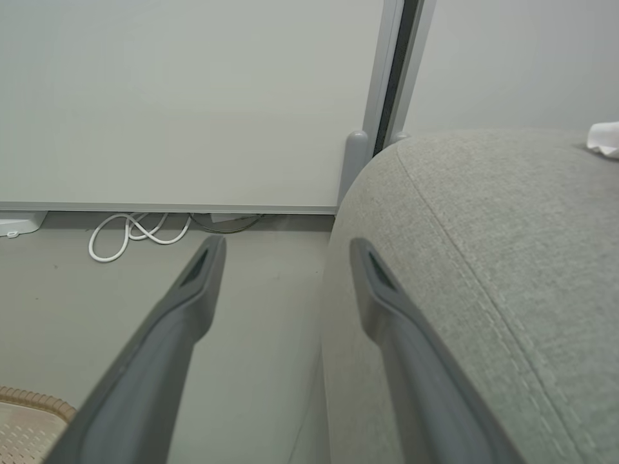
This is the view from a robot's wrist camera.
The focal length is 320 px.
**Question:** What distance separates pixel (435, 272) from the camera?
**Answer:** 164 mm

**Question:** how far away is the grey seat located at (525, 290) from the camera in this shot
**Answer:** 132 mm

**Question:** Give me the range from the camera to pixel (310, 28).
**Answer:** 467 mm

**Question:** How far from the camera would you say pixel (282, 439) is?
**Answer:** 388 mm

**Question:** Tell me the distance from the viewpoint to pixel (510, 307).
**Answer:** 130 mm

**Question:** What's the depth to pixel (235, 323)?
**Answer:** 517 mm

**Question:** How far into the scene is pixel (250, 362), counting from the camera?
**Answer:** 464 mm

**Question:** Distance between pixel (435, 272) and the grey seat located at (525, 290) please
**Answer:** 40 mm

